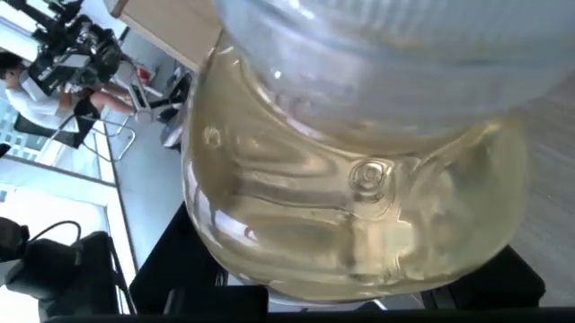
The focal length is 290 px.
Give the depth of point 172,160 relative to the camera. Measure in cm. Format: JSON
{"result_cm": 236.9}
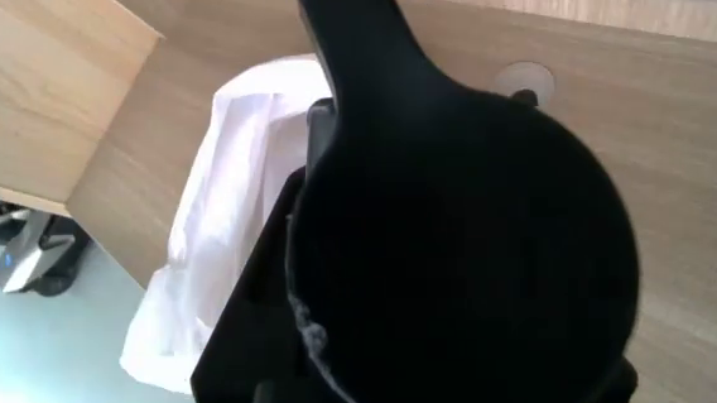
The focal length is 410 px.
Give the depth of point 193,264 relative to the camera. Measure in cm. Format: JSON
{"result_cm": 43.4}
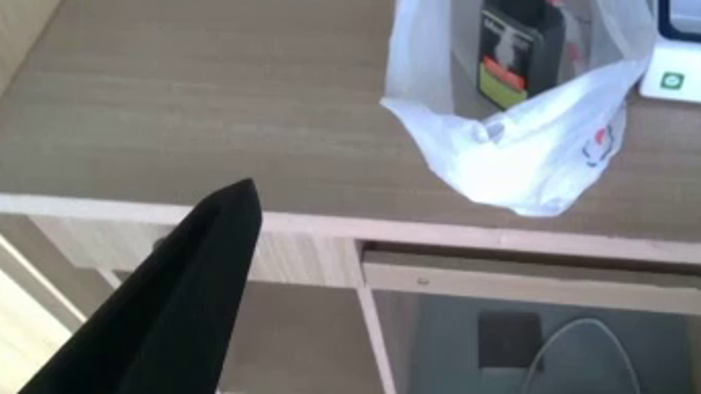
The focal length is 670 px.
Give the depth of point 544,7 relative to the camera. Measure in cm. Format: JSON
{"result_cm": 48.1}
